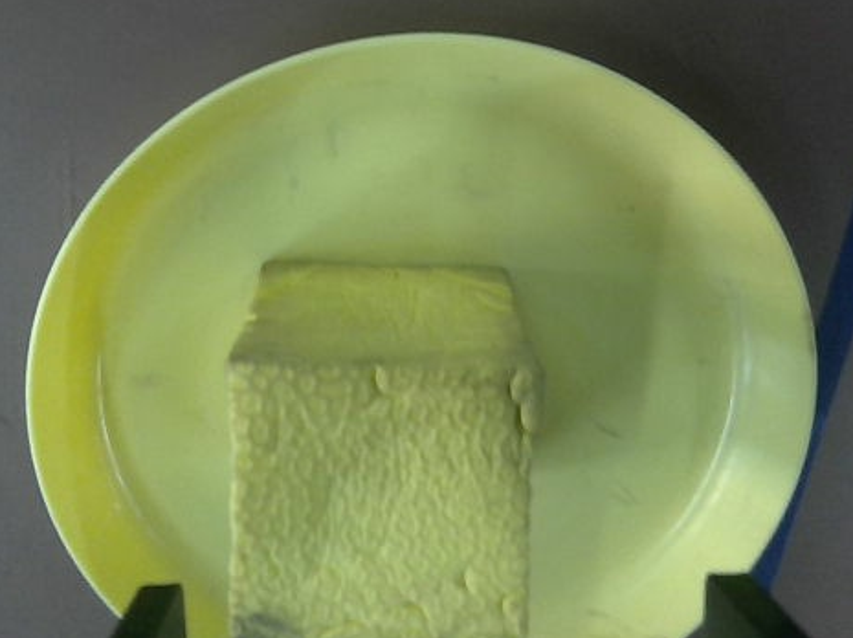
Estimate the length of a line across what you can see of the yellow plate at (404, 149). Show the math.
Actual size ≈ 18.5 cm
Edge pixels: (28, 378), (813, 378)
Apparent size = 813 − 28 = 785 px
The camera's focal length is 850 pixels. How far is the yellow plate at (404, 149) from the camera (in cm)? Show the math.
Distance = focal length × actual size / apparent size = 850 × 18.5 / 785 = 20.0 cm
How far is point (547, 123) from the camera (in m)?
0.194
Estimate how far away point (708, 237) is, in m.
0.200
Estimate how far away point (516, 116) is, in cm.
19.3
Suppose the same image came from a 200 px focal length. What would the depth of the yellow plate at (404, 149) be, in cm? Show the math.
Distance = focal length × actual size / apparent size = 200 × 18.5 / 785 = 4.7 cm
